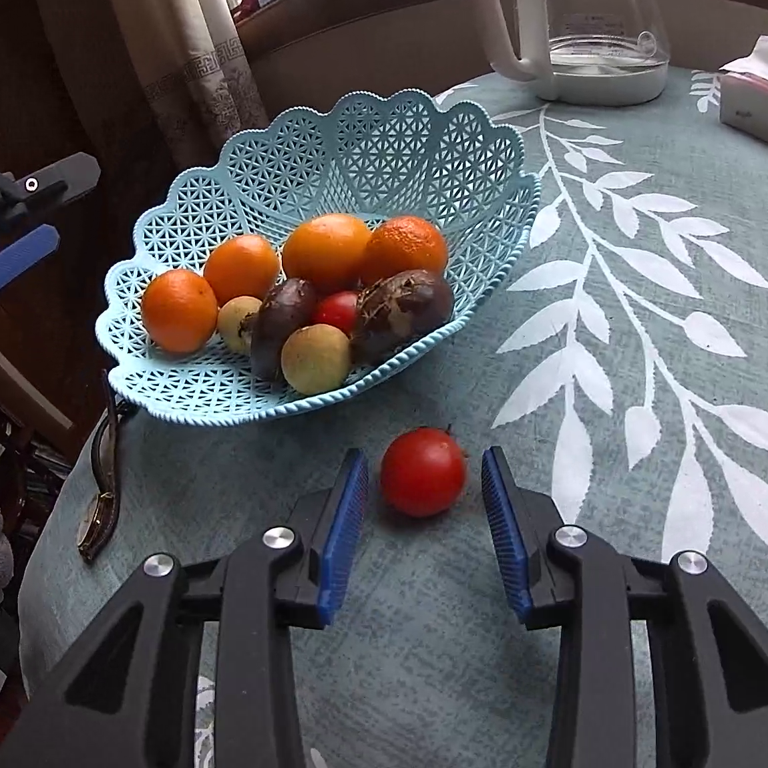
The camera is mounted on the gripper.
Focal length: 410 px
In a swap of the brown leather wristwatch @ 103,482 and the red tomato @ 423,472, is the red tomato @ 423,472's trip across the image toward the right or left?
left
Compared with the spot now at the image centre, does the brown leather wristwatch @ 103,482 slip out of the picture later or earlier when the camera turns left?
later
